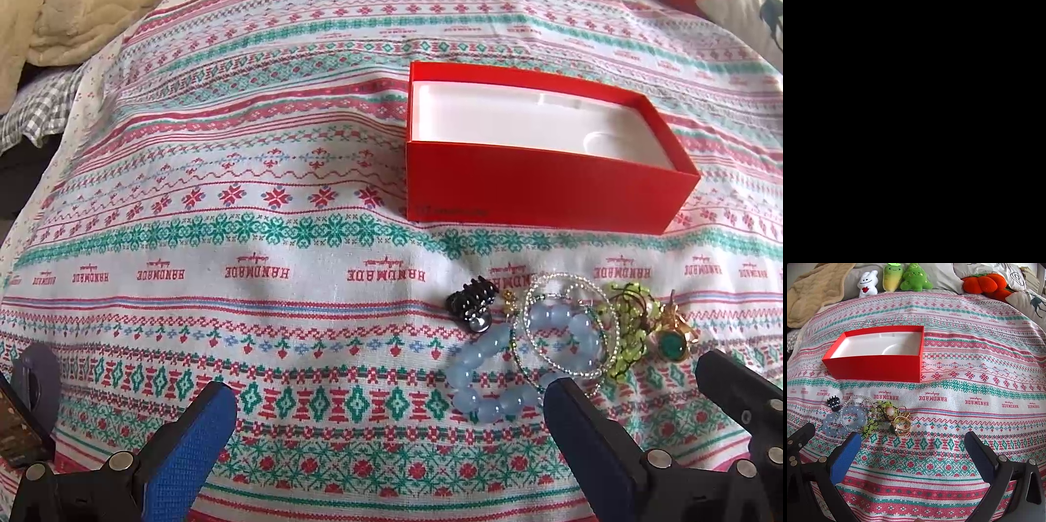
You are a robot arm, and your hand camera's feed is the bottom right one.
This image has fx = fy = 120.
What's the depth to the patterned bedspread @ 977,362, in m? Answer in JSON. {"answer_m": 0.219}
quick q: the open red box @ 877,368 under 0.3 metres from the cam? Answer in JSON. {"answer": true}
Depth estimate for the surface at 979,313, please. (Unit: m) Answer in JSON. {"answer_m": 0.317}
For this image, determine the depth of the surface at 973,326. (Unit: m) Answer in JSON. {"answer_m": 0.297}
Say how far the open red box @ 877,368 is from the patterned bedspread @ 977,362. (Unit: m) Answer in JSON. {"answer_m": 0.186}
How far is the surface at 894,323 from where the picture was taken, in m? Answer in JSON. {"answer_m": 0.286}
